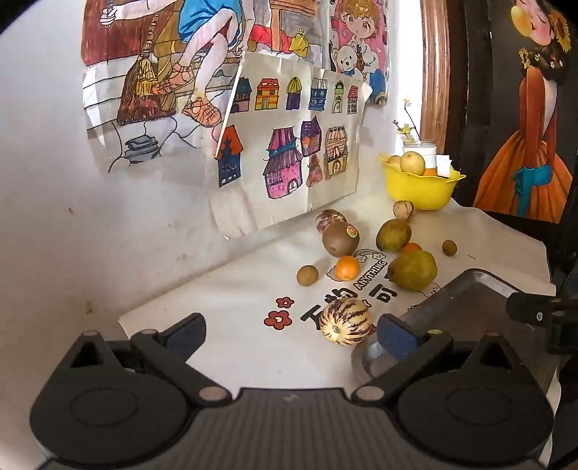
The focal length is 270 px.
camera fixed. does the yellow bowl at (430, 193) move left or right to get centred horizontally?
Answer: left
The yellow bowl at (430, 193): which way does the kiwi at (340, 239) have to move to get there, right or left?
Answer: right
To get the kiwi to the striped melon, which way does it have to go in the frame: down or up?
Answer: down
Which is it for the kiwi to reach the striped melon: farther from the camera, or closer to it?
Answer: closer
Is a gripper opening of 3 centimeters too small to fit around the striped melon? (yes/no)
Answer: Yes
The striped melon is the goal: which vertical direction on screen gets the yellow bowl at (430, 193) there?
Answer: down
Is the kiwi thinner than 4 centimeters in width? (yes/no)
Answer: No
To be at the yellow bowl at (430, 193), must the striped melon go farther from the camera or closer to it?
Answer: farther
